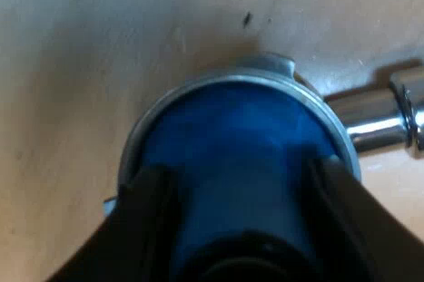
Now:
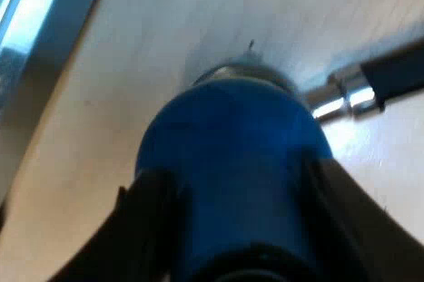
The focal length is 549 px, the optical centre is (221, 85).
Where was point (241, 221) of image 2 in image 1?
on the gripper
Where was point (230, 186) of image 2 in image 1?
on the gripper
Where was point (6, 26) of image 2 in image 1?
out of view
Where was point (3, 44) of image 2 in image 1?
out of view
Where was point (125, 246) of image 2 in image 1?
on the gripper
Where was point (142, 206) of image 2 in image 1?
on the gripper
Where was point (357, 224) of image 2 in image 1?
on the gripper
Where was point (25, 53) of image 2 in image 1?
out of view
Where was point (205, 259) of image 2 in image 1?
on the gripper
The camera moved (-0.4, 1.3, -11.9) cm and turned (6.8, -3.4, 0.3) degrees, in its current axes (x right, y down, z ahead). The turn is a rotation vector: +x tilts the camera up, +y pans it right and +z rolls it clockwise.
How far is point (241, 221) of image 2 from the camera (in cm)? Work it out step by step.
Same point in image 1: it moves with the camera, so can't triangulate
Depth by eye ≈ 8.6 cm
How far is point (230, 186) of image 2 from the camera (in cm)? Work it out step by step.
Same point in image 1: it moves with the camera, so can't triangulate
Depth by eye ≈ 9.7 cm
